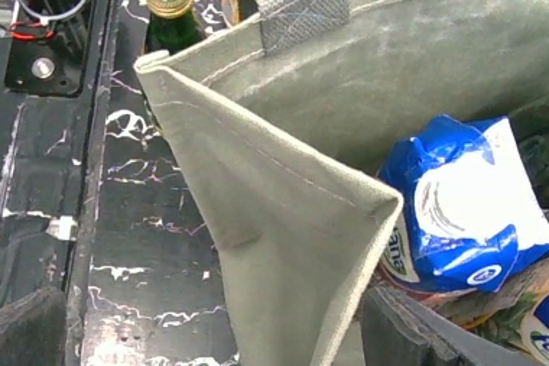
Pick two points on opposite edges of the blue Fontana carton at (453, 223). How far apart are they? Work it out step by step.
Real size ≈ 7.7 cm
Edges: (418, 135), (480, 289)
Size in the image = sqrt((480 - 418)^2 + (289 - 135)^2) = 166 px
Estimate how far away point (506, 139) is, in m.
0.258
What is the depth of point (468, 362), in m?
0.090
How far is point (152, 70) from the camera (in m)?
0.206
